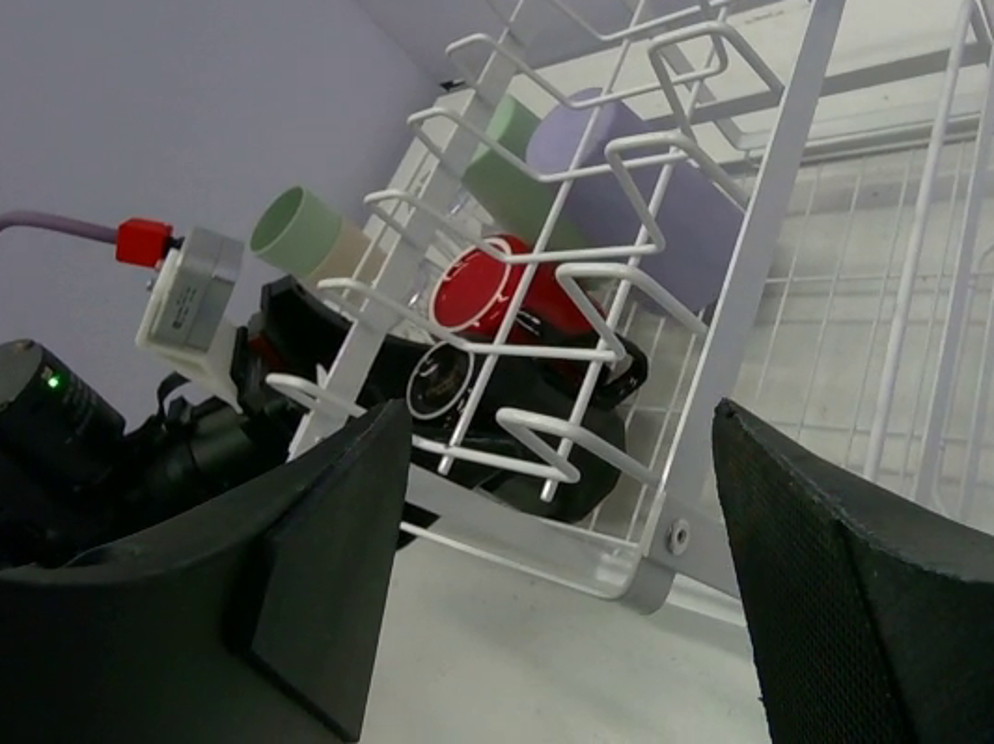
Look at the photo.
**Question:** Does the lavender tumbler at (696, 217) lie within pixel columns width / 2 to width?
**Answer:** Yes.

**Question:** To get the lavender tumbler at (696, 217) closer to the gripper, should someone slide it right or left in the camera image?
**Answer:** Left.

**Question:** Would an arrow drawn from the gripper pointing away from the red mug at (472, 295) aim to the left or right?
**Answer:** Right.

